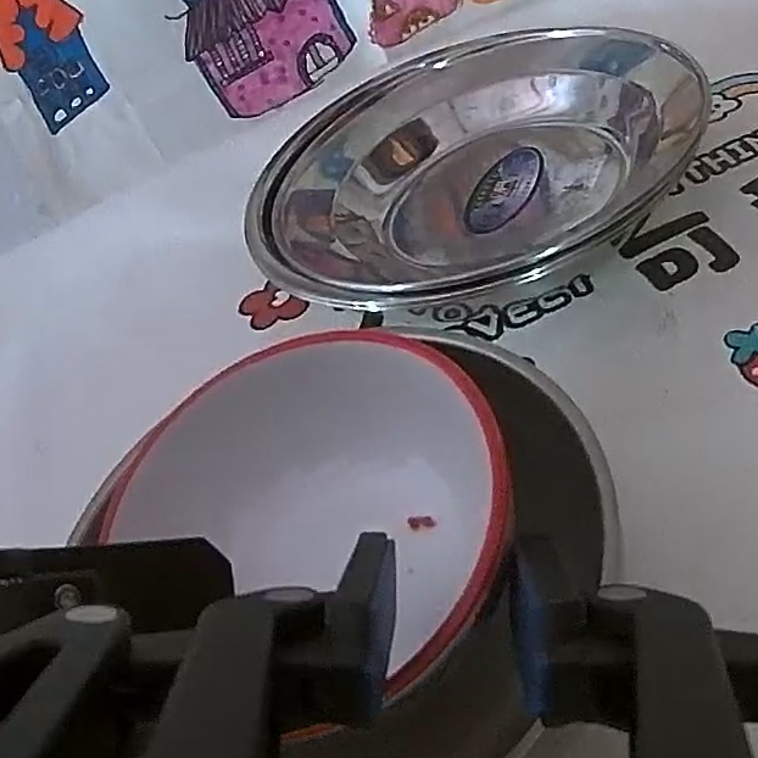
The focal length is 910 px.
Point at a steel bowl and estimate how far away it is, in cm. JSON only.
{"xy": [479, 170], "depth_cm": 34.0}
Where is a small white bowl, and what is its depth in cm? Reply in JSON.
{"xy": [323, 439], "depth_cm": 18.7}
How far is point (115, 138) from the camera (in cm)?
42.1
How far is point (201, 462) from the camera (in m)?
0.185
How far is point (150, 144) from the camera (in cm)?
42.9
